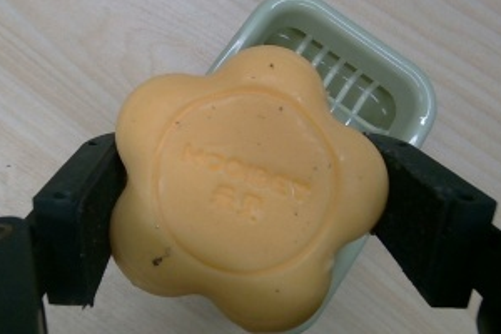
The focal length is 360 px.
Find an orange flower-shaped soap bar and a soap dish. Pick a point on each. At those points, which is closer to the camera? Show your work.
Orange flower-shaped soap bar: pixel (256, 191), depth ≈ 7.2 cm
Soap dish: pixel (381, 101), depth ≈ 16.3 cm
Compare the depths: 7.2 < 16.3
Closer to the camera: orange flower-shaped soap bar
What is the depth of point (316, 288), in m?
0.07
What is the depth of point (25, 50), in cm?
17.0
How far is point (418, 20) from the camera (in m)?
0.18
